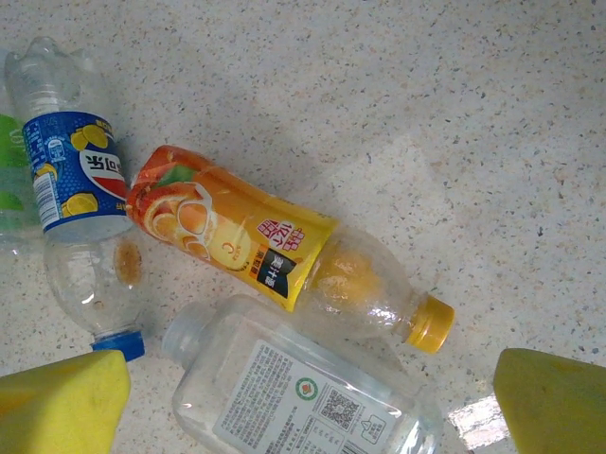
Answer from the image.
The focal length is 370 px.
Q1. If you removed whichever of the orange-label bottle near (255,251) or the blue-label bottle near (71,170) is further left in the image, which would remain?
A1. the orange-label bottle

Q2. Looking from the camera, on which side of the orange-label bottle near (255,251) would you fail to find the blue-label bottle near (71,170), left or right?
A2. right

